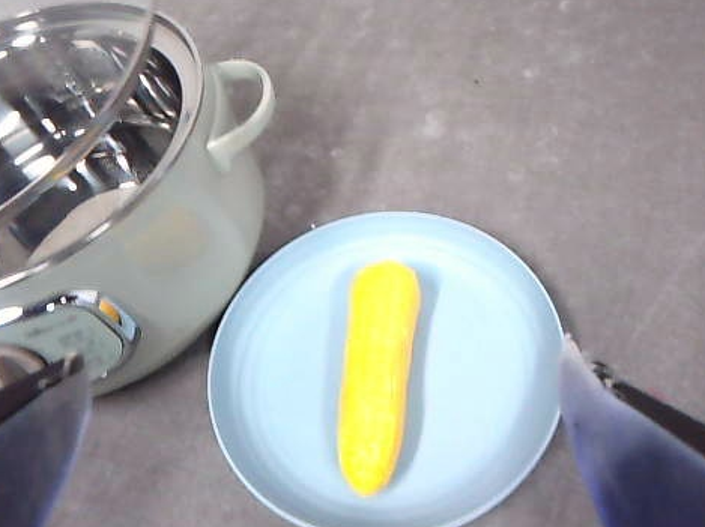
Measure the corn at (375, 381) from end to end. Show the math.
Actual size: about 13.3 cm
Edge pixels: (364, 496), (388, 260)
Apparent size = sqrt((388 - 364)^2 + (496 - 260)^2) = 237 px
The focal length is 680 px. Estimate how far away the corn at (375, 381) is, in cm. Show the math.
Distance from the camera = focal length * actual size / apparent size = 680 * 13.3 / 237 = 38.2 cm
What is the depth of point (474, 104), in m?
0.523
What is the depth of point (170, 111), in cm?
45.6
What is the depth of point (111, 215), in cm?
33.6
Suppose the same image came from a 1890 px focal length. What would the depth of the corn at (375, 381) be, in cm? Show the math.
Distance from the camera = focal length * actual size / apparent size = 1890 * 13.3 / 237 = 106.1 cm
